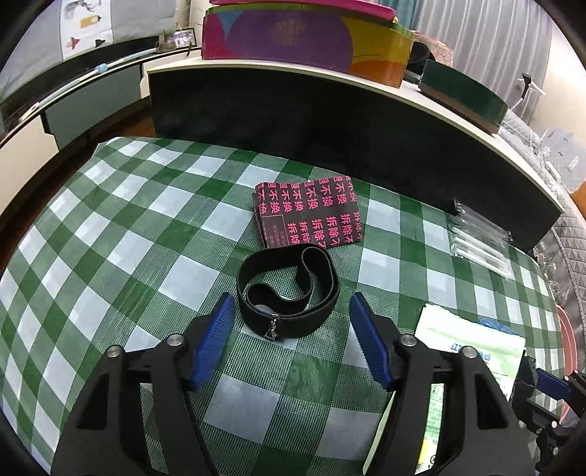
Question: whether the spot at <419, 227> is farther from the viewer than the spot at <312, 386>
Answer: Yes

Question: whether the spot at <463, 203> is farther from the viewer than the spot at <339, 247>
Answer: Yes

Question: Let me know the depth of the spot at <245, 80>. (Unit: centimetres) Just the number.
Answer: 17.5

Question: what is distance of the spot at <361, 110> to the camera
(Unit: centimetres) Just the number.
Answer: 17.1

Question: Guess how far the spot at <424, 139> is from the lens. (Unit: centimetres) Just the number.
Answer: 16.8

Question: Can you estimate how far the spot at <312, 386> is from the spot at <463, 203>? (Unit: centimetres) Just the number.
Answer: 23.2

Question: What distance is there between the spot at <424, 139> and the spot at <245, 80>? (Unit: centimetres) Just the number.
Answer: 17.8

